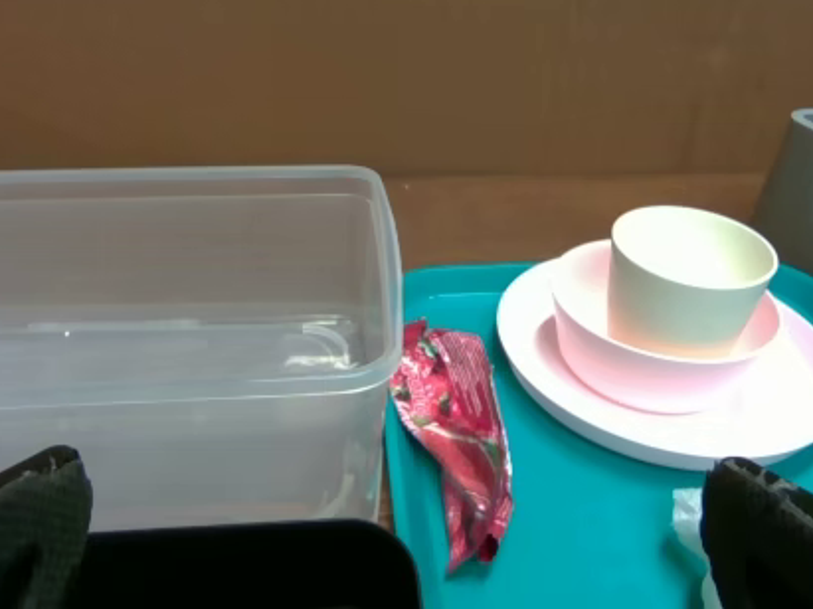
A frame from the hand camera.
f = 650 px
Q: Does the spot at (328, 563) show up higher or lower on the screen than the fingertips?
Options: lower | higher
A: lower
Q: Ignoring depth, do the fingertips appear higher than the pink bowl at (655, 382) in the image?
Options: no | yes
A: no
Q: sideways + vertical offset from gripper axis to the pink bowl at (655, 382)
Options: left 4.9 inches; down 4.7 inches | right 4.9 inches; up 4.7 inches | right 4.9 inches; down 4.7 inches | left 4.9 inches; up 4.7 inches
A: right 4.9 inches; down 4.7 inches
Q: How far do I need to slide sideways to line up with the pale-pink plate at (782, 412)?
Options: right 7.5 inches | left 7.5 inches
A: right 7.5 inches
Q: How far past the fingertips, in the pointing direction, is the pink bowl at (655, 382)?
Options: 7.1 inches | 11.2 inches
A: 7.1 inches
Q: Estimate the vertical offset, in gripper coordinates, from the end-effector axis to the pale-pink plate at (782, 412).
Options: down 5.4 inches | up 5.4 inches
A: down 5.4 inches
